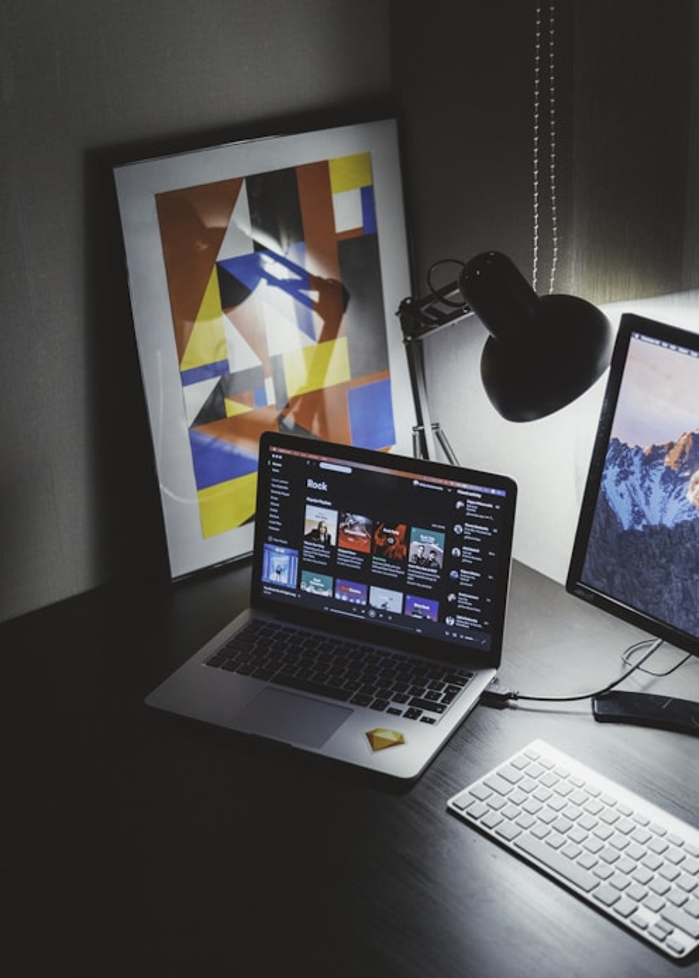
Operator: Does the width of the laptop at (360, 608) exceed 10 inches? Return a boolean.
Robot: true
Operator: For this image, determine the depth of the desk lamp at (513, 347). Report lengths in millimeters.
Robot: approximately 1863 millimeters
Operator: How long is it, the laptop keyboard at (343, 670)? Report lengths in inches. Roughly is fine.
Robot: approximately 10 inches
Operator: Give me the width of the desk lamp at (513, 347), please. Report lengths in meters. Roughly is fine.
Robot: approximately 0.16 meters
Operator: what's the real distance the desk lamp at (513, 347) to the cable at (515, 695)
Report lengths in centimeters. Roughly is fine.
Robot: approximately 38 centimeters
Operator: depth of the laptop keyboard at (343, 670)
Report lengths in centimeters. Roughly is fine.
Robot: approximately 197 centimeters
